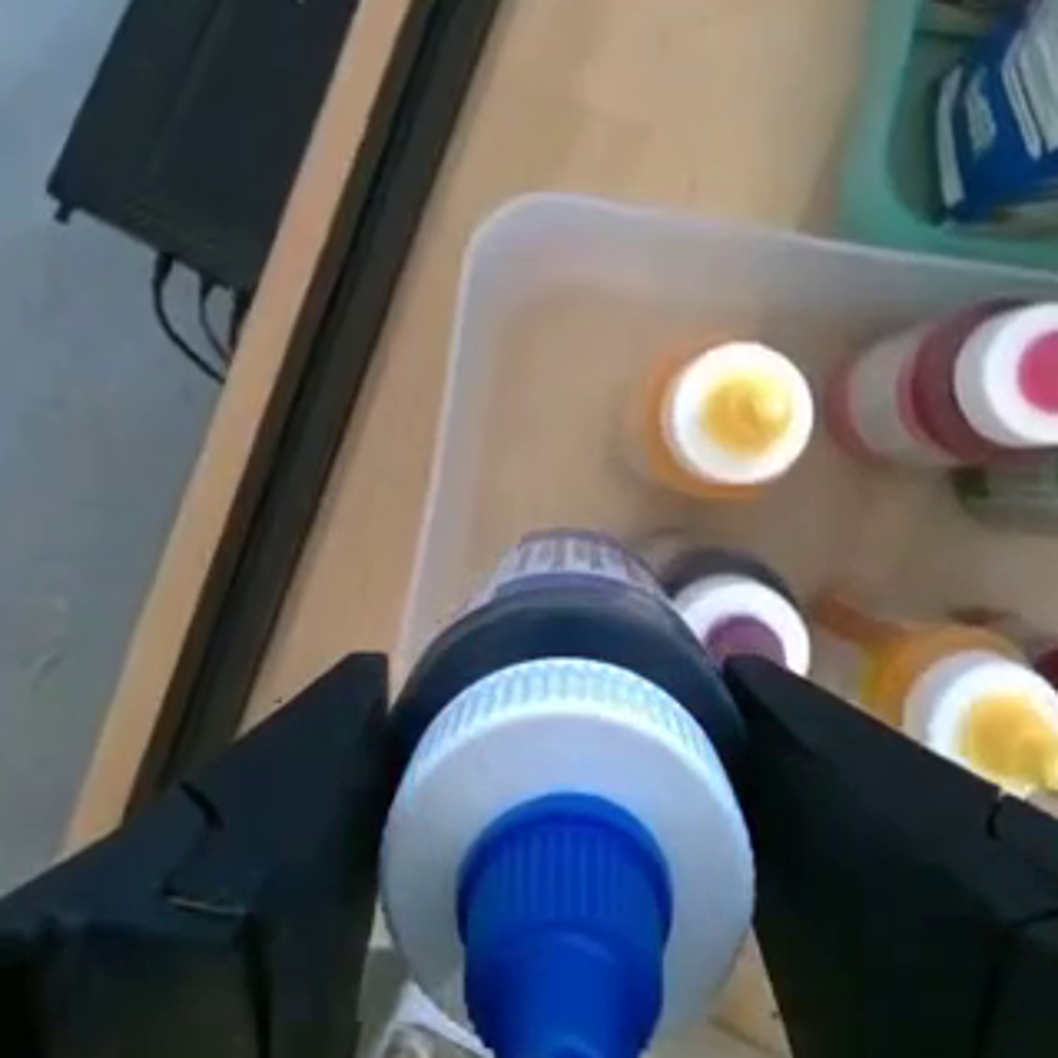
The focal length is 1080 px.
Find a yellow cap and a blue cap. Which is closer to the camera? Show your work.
Yellow cap: at (1013, 747), depth ≈ 19.9 cm
Blue cap: at (562, 883), depth ≈ 7.1 cm
Comparison: 7.1 < 19.9
Answer: blue cap
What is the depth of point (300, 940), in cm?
6.8
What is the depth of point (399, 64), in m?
0.28
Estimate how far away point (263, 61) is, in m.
0.65
